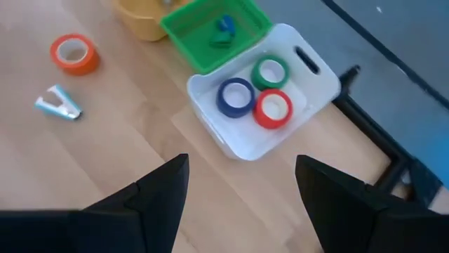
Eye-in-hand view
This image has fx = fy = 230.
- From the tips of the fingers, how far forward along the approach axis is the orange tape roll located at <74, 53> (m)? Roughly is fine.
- 0.29m
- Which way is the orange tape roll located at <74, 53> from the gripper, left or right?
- left
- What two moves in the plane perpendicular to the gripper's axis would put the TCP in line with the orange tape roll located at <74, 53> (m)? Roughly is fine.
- 0.26m left, 0.04m up
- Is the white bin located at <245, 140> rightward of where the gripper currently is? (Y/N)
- Y
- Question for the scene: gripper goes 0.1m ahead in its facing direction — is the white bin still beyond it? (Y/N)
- Y
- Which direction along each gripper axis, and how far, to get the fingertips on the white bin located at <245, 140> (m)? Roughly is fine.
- 0.03m right, 0.10m down, 0.24m forward
